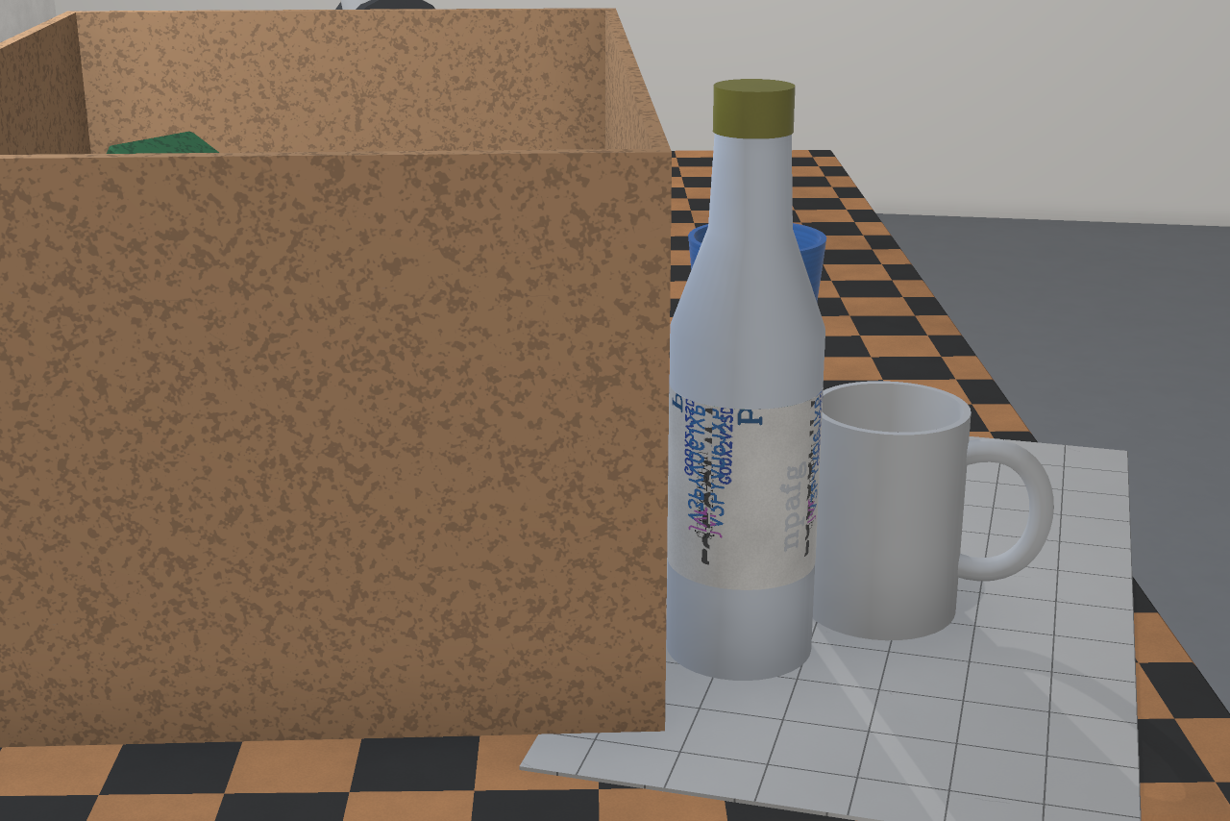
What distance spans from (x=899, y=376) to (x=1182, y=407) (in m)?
1.942

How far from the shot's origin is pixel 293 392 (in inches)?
22.98

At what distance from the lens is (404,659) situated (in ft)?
2.038

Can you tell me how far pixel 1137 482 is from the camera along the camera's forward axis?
250.5 cm

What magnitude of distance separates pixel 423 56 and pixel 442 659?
1.401 feet

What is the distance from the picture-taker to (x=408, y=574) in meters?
0.609

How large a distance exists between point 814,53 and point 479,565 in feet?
11.631

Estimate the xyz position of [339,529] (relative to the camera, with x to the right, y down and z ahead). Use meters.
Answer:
(-0.098, 0.042, 0.602)

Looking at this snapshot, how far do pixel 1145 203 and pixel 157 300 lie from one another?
3729 mm

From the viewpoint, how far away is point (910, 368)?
104.2cm

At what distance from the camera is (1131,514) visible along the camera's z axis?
2.392 meters

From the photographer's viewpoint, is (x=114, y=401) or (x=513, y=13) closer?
(x=114, y=401)

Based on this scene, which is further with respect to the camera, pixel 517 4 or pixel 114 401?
pixel 517 4

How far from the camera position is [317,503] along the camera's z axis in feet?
1.963

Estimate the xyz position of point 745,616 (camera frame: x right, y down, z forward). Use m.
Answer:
(0.051, 0.081, 0.663)

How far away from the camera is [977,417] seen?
960 millimetres

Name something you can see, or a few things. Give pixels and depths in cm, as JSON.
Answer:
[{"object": "bottle", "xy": [745, 410], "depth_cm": 63.3}]
